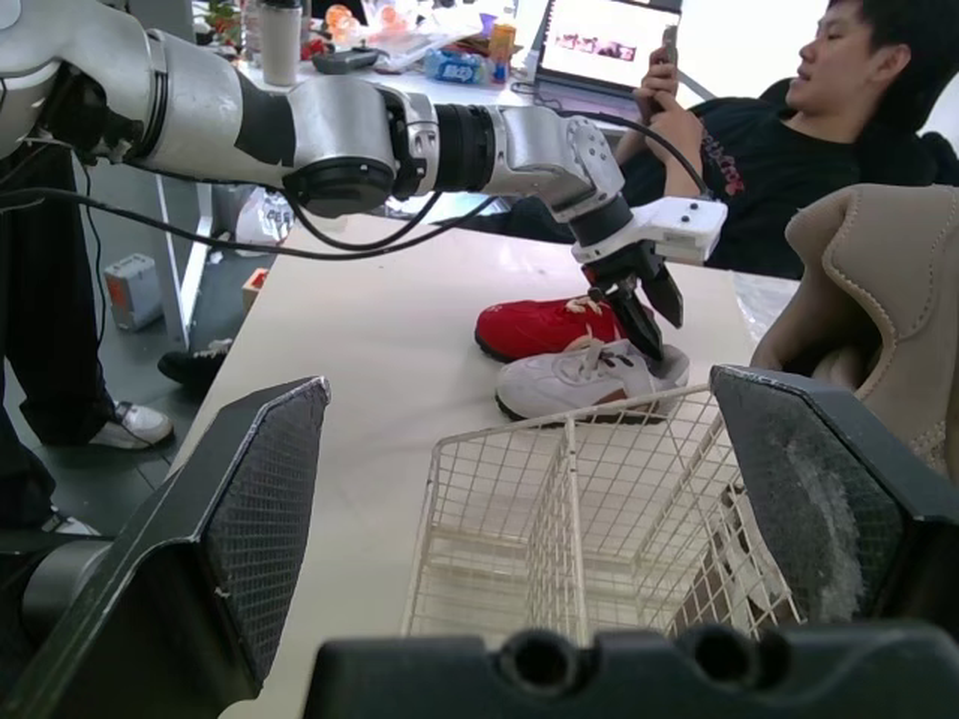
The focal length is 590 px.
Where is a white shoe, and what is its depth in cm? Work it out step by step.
Location: (544, 385)
Opposite edges: (496, 394), (687, 356)
Apparent size = √((687 - 496)² + (394 - 356)²) = 195 px
Actual size ≈ 16.0 cm
Depth = focal length · actual size / apparent size = 590 · 16.0 / 195 = 48.4 cm
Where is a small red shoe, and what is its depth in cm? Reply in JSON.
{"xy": [517, 330], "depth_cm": 51.6}
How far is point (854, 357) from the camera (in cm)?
21.0
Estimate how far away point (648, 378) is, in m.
0.457
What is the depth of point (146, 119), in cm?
28.6
